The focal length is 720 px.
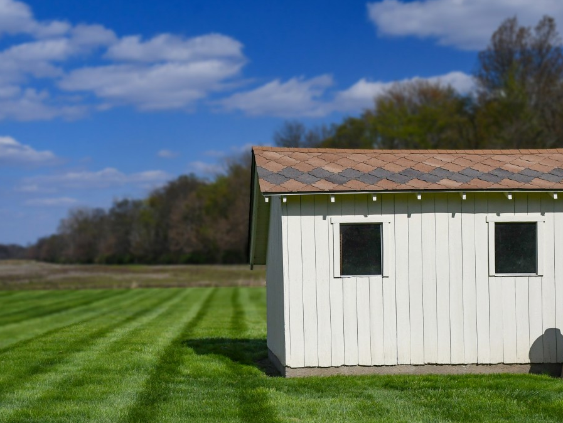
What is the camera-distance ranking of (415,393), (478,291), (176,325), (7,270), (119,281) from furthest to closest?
1. (7,270)
2. (119,281)
3. (176,325)
4. (478,291)
5. (415,393)

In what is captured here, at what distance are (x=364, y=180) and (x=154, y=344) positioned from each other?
739 cm

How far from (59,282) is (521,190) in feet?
152

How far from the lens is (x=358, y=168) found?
12.4 metres

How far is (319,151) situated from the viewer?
13.1m

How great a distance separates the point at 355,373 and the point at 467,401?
8.28 ft

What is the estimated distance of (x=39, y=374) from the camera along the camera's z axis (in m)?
12.3

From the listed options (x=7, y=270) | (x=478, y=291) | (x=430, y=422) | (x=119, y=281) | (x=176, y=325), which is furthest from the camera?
(x=7, y=270)

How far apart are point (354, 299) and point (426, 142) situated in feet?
179

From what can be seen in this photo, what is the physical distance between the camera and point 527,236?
11828mm

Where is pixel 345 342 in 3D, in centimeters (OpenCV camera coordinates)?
(103, 211, 1157)

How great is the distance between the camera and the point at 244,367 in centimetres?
1311

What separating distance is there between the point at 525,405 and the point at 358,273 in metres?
3.50

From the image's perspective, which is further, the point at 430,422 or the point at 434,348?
the point at 434,348

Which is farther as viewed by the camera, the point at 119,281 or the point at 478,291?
the point at 119,281

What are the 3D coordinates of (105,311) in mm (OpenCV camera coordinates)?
(-6318, 3590, 26013)

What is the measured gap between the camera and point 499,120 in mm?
56482

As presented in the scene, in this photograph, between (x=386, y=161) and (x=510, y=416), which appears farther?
(x=386, y=161)

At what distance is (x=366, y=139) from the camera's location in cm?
6889

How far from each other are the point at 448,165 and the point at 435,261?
1899mm

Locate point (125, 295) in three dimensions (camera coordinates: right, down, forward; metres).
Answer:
(-8.38, 4.53, 38.95)

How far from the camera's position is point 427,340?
11.6m

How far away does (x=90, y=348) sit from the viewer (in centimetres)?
1578
